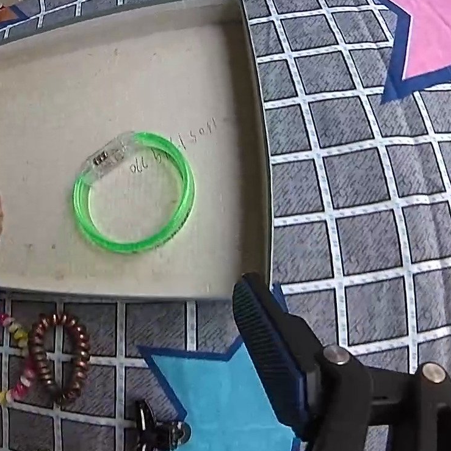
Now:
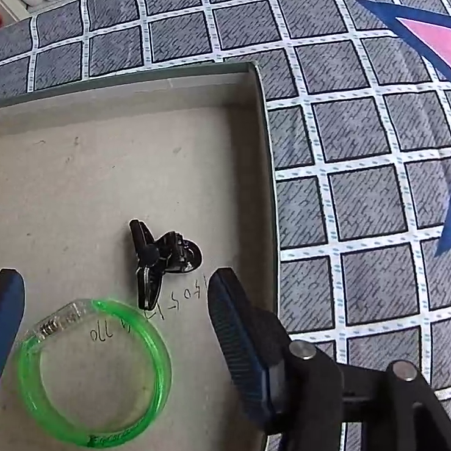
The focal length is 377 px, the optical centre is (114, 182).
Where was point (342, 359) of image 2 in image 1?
[321, 172]
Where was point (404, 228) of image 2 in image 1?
[353, 86]
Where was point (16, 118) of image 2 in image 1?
[71, 37]
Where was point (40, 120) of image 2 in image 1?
[88, 39]
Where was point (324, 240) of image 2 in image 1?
[295, 95]
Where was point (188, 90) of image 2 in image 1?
[195, 10]
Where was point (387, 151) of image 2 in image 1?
[336, 43]
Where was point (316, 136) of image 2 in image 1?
[284, 37]
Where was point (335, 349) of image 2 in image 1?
[314, 165]
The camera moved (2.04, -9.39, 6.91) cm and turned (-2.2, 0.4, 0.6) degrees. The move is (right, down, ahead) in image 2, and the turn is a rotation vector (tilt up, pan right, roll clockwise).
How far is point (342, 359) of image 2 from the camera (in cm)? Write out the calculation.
In image 1: (321, 172)
Lens distortion: too large to triangulate
Depth ≈ 13.1 cm
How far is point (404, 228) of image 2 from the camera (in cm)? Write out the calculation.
In image 1: (353, 86)
Lens distortion: too large to triangulate
Depth ≈ 13.7 cm
